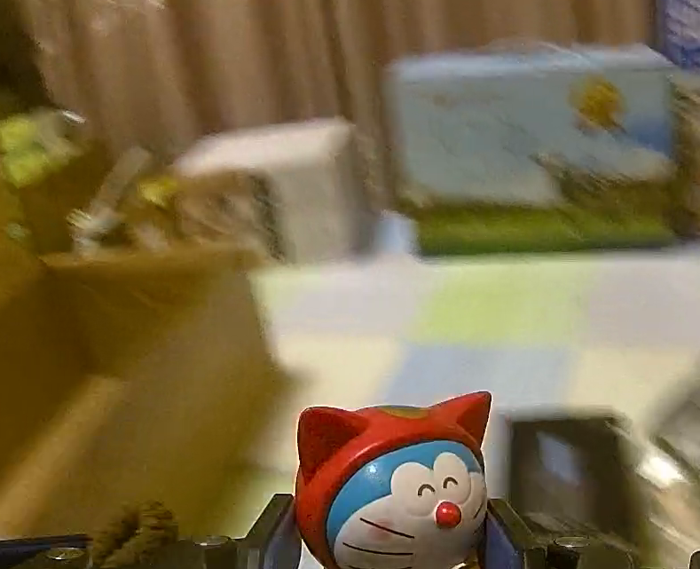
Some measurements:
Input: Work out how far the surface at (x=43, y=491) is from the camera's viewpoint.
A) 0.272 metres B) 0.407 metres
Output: A
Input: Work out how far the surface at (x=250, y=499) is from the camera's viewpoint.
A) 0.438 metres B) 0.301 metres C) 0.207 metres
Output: A
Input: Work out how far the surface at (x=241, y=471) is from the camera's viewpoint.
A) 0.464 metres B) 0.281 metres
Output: A
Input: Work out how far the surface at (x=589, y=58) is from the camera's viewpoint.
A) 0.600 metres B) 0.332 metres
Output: A
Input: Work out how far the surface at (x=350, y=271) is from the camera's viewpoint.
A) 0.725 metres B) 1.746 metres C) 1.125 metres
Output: A
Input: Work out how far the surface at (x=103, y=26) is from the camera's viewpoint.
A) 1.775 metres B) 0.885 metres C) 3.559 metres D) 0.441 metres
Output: A
